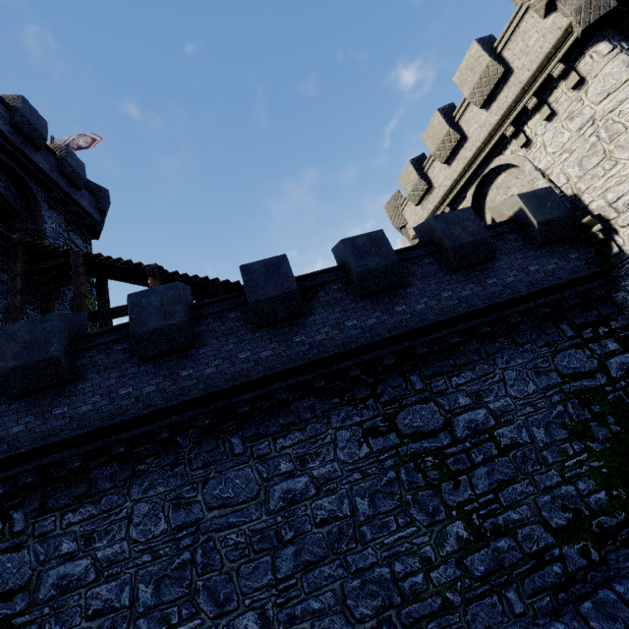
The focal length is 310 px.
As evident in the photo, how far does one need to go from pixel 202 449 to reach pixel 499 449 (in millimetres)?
7507

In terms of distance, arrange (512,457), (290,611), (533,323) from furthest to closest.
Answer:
1. (533,323)
2. (512,457)
3. (290,611)

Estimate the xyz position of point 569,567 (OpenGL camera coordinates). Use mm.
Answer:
(5778, -5733, -7125)

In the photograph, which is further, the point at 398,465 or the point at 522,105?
the point at 522,105

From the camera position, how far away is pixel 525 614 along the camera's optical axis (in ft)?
22.2

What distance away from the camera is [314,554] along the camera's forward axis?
705cm

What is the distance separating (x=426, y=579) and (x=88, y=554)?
24.4ft

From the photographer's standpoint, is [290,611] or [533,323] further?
[533,323]

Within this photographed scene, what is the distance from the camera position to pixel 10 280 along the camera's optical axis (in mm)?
10836

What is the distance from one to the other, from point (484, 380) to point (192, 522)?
26.9 ft

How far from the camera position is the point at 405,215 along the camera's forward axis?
1772 cm

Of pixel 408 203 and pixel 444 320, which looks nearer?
pixel 444 320

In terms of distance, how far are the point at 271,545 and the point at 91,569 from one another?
3881 mm

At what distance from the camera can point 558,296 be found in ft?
30.7

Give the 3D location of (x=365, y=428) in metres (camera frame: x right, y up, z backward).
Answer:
(1.31, -2.96, -8.12)

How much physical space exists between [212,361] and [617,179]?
12.6 meters

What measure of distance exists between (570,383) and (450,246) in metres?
5.06

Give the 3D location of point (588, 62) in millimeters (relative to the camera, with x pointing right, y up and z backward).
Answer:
(8064, 7427, -9266)

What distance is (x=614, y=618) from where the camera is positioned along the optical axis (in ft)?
21.2

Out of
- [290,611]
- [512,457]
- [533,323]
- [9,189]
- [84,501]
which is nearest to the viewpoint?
[290,611]

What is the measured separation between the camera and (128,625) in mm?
6477

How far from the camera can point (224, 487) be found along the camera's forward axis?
7.50 metres

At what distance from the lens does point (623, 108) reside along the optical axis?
28.7 ft
